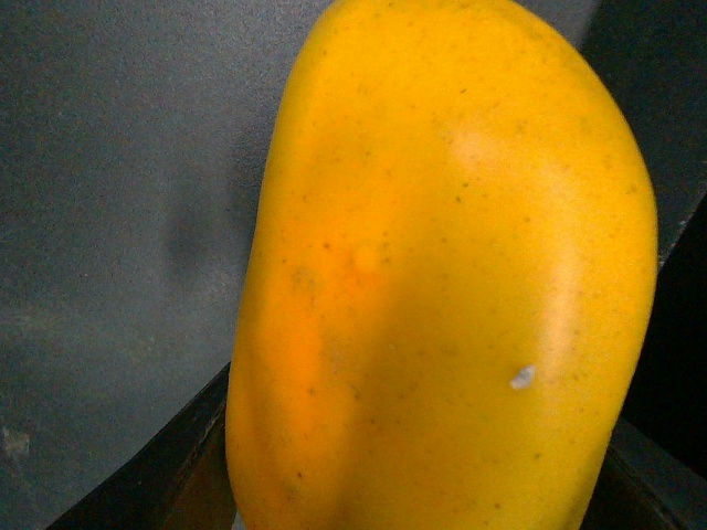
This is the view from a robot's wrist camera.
Input: Would you say the large yellow-orange mango at (442,287) sits under 0.09 metres away from the camera?
Output: yes
Input: From the viewpoint of this shot, is the spot at pixel (52,413) under 0.1 metres away?
Output: no
